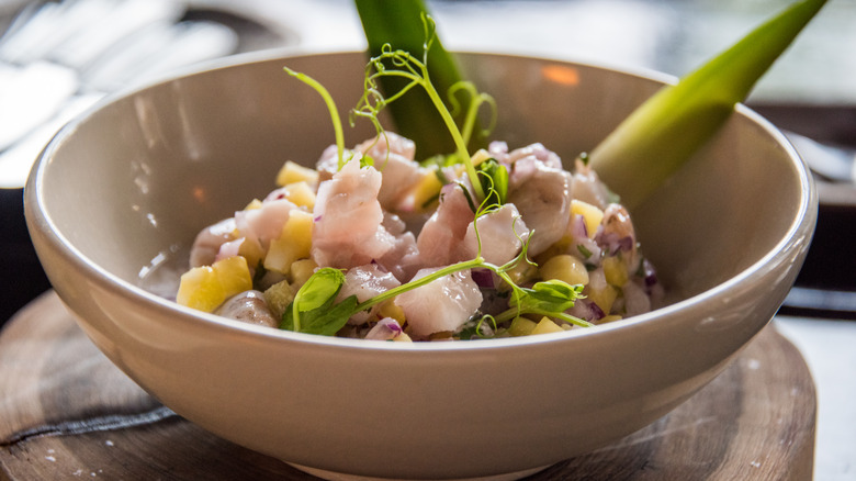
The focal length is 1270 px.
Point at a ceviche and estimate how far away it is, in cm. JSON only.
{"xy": [424, 237], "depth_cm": 30.7}
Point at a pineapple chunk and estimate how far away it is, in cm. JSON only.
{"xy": [214, 283], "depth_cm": 30.3}
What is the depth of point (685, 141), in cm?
36.5
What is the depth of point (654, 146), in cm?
36.8
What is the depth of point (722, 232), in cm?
34.2
